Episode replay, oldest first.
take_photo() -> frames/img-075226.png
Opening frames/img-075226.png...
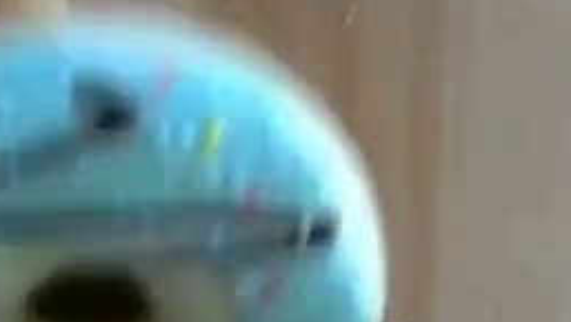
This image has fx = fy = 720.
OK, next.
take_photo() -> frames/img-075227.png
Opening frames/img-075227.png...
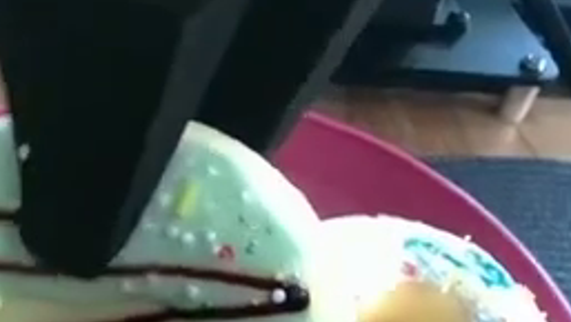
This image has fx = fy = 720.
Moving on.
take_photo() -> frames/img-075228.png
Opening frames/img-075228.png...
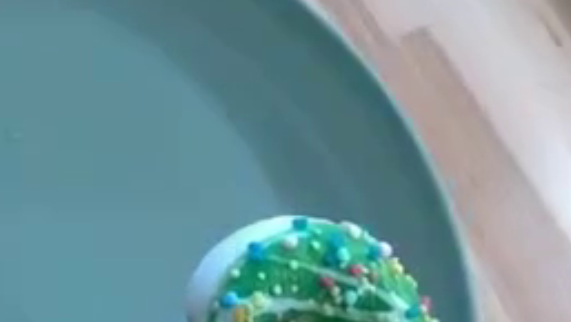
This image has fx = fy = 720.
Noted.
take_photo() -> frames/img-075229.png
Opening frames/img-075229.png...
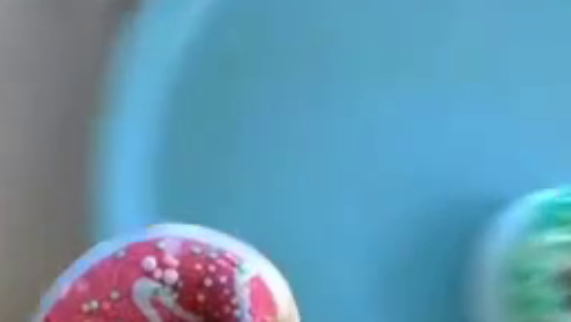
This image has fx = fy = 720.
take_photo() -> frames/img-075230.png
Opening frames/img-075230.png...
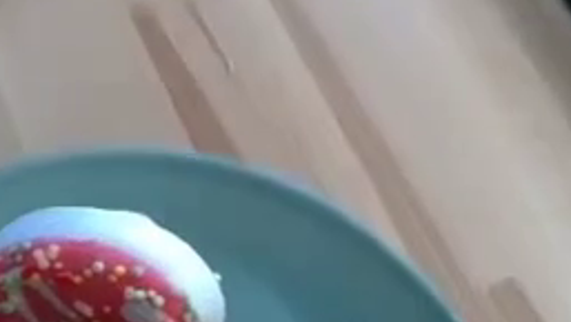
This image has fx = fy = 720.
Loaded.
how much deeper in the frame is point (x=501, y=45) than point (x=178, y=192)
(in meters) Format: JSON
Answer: {"answer_m": 0.067}
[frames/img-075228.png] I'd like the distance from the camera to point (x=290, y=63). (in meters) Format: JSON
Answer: {"answer_m": 0.185}
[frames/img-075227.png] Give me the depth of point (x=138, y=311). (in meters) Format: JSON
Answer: {"answer_m": 0.093}
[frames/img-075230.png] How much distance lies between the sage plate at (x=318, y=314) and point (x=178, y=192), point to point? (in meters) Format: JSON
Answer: {"answer_m": 0.049}
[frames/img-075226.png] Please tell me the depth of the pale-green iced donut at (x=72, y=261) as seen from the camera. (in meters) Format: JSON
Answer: {"answer_m": 0.086}
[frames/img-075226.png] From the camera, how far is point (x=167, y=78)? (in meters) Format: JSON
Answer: {"answer_m": 0.082}
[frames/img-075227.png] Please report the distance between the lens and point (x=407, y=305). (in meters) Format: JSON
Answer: {"answer_m": 0.164}
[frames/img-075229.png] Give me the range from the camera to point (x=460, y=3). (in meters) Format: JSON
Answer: {"answer_m": 0.203}
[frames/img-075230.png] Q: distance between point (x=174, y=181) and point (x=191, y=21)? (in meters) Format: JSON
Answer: {"answer_m": 0.062}
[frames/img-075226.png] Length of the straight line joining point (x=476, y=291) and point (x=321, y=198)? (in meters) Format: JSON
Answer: {"answer_m": 0.064}
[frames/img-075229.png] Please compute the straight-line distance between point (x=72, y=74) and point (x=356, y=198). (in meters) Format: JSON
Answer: {"answer_m": 0.076}
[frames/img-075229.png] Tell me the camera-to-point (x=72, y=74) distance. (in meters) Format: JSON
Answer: {"answer_m": 0.171}
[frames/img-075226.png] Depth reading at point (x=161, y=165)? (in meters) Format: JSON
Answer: {"answer_m": 0.084}
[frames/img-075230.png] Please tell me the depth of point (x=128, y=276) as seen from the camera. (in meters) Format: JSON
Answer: {"answer_m": 0.093}
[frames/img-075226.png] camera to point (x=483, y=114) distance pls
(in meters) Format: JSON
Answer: {"answer_m": 0.128}
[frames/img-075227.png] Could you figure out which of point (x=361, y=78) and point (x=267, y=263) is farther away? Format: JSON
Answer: {"answer": "point (x=361, y=78)"}
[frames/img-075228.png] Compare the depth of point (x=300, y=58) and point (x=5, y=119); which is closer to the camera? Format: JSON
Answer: {"answer": "point (x=5, y=119)"}
